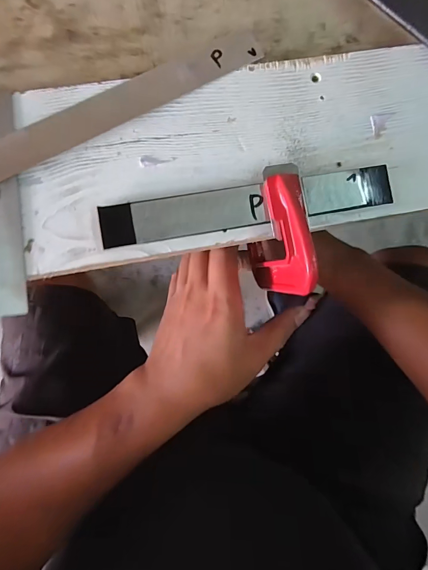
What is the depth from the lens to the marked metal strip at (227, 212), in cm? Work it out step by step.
Edges: (99, 229), (389, 186)
True size across the view ≈ 19.6 cm
Apparent size = √((389 − 99)² + (229 − 186)²) = 293 px
Focal length ≈ 340 px
Depth = focal length × true size ÷ apparent size = 340 × 19.6 ÷ 293 = 22.7 cm
